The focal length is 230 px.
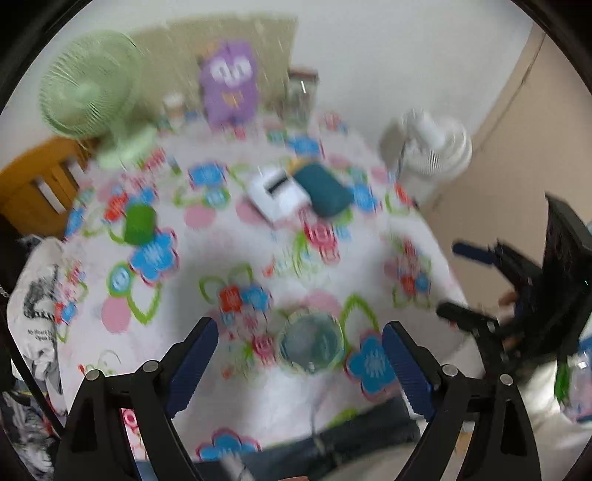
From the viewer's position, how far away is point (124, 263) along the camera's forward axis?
267 millimetres

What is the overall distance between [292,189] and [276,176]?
30 mm

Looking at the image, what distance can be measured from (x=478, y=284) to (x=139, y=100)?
164.1 centimetres

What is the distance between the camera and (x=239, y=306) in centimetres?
27.6

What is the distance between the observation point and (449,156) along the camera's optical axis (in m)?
0.602

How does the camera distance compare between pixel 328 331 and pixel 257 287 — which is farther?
pixel 257 287

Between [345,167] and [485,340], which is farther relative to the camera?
[345,167]

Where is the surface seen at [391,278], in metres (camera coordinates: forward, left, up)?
(0.337, -0.147, -0.031)

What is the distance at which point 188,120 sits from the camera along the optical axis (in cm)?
45.5

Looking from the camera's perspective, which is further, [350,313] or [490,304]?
[490,304]

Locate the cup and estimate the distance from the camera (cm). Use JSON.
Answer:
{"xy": [310, 342], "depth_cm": 20.9}

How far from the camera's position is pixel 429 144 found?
633 mm

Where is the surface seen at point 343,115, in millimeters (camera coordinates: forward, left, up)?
(666, -157, 494)

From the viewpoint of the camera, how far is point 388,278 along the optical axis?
1.103 ft

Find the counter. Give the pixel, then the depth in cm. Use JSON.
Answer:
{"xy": [207, 255], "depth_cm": 30.1}

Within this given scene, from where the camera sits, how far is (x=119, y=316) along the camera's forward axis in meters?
0.232

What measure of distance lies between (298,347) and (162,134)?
1.803ft

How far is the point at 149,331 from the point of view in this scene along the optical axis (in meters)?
0.235

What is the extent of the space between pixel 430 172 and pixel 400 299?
0.588m
